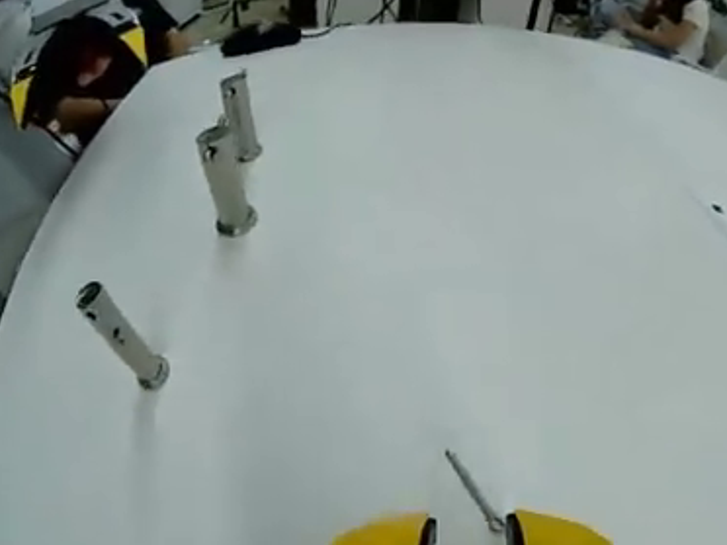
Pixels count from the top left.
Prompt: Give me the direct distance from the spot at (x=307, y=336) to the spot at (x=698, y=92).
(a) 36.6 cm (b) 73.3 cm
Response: (b)

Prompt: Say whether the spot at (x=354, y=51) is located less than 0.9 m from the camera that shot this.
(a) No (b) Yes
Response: (b)

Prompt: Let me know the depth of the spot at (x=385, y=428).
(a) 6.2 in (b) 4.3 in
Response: (a)

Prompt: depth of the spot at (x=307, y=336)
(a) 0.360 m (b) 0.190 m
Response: (b)

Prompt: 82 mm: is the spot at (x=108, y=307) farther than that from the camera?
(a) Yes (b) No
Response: (a)

